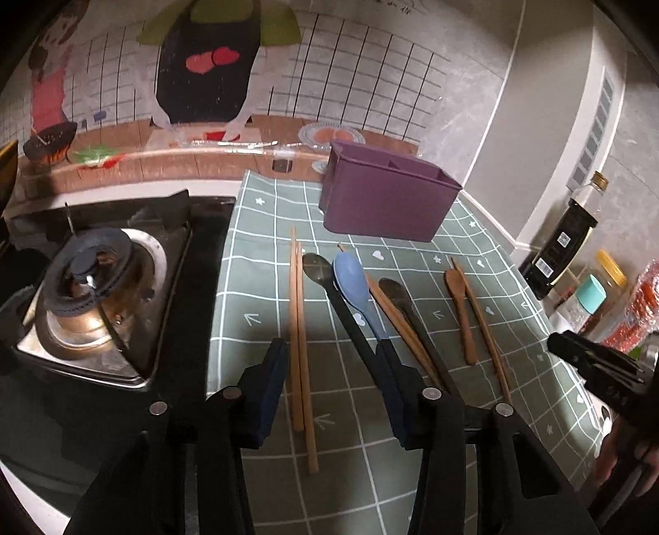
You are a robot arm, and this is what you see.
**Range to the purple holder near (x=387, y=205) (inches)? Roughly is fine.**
I'd estimate 12 in.

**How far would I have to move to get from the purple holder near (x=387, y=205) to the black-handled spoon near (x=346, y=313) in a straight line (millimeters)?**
approx 161 mm

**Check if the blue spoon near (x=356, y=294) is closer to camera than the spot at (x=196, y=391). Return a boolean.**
False

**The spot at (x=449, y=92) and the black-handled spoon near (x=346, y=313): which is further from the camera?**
The spot at (x=449, y=92) lies farther out.

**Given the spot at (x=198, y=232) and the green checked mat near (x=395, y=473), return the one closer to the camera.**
Should be the green checked mat near (x=395, y=473).

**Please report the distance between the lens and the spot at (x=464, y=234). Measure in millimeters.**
Around 425 mm.

